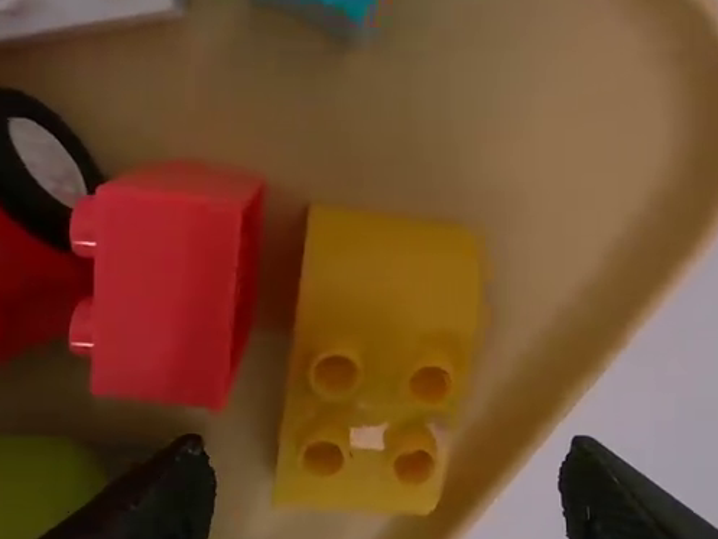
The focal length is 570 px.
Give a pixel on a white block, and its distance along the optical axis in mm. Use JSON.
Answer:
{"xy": [126, 2], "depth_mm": 90}

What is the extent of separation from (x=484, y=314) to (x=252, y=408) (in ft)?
0.176

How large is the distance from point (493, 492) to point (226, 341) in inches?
2.80

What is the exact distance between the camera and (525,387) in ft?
0.398

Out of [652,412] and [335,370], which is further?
[652,412]

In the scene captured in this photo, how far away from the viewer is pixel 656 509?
0.066 metres

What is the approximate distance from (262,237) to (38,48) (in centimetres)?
5.1

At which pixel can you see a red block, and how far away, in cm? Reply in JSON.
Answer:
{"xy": [169, 294], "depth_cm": 8.1}

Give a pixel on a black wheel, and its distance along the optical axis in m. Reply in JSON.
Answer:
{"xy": [45, 162], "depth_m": 0.088}

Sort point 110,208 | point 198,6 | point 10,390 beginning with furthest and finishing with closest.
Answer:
point 10,390 → point 198,6 → point 110,208

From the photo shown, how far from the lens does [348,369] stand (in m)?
0.096

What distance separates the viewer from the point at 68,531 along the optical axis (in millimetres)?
64

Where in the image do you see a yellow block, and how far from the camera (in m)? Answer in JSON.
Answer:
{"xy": [399, 275], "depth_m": 0.096}

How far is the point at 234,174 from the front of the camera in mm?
104

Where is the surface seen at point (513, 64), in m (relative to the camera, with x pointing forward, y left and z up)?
(0.103, -0.029, 0.038)

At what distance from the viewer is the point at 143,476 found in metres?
0.077

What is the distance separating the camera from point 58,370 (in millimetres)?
119

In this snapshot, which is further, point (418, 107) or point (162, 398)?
point (418, 107)

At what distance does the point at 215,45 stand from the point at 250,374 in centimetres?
6.5

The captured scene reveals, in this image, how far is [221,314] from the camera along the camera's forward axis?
0.268 feet

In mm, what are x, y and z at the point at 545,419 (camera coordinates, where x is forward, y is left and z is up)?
(117, -39, -32)
